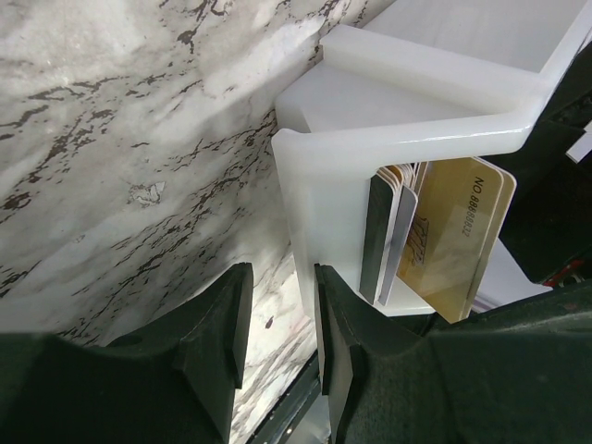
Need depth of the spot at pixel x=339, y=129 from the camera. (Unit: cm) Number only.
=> 11.0
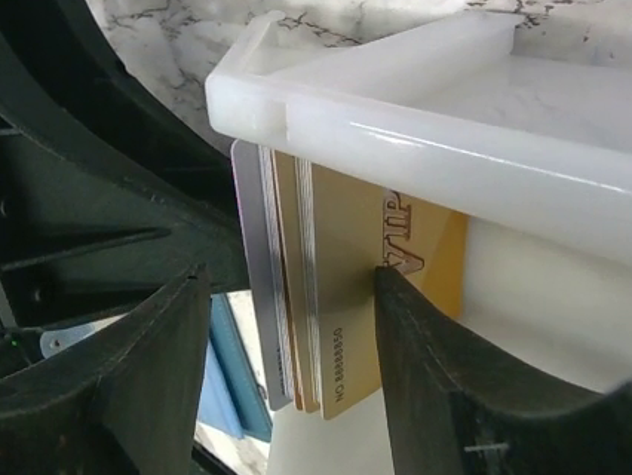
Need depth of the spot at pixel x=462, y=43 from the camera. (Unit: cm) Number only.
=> 12.3
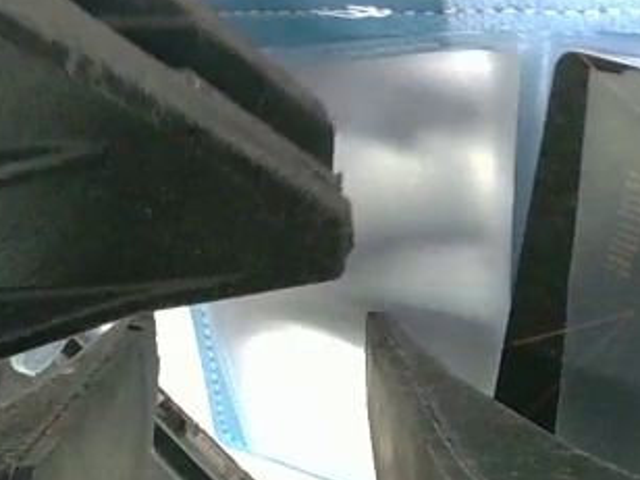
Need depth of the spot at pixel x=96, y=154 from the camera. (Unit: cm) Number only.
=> 8.8
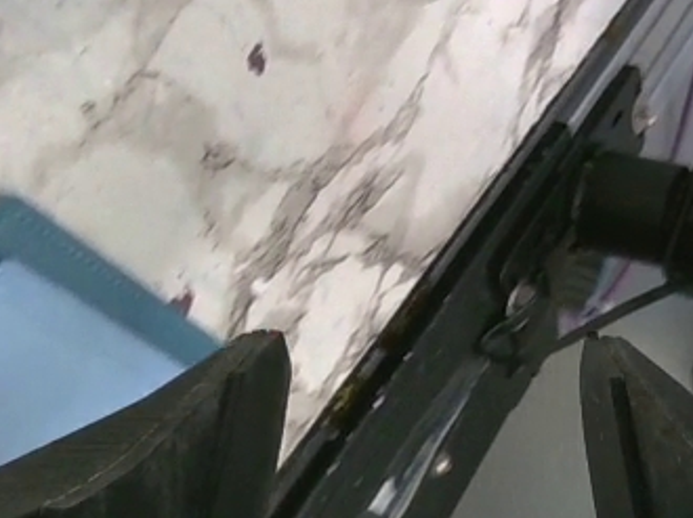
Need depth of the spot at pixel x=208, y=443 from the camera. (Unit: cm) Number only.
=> 11.0
